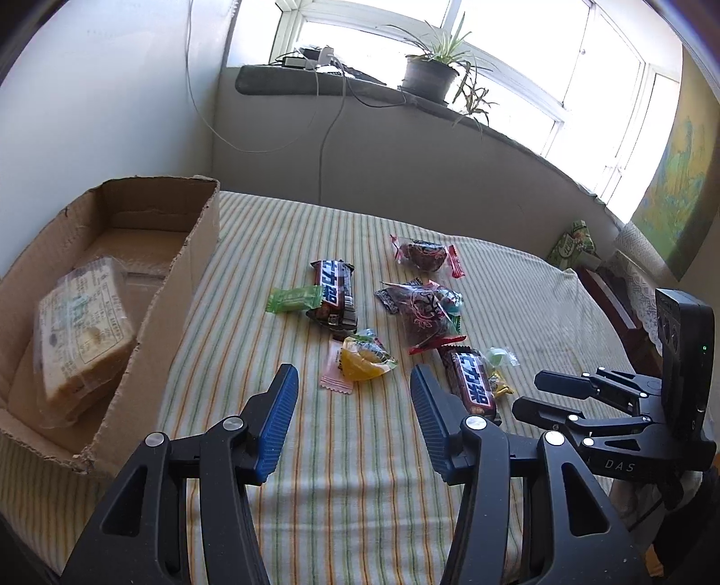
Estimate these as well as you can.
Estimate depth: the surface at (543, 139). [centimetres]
121.9 cm or so.
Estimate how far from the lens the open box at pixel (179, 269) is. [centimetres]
It's roughly 14.6 cm from the lens.
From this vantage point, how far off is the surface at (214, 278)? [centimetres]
It's about 22.1 cm away.
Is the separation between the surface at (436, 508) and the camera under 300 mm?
Yes.
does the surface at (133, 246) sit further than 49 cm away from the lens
No.
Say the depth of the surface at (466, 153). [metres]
0.616 m from the camera.
